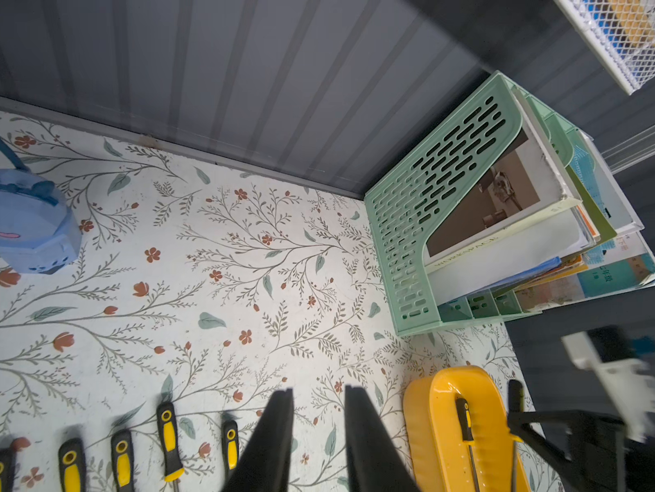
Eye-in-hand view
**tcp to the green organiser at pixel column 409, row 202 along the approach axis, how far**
~36.4 centimetres

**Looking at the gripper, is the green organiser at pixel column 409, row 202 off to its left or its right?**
Right

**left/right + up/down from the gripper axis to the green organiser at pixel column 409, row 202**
Right: 15.4 centimetres, down: 5.4 centimetres

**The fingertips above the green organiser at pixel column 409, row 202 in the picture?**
No

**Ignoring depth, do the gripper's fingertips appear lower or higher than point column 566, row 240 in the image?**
Lower

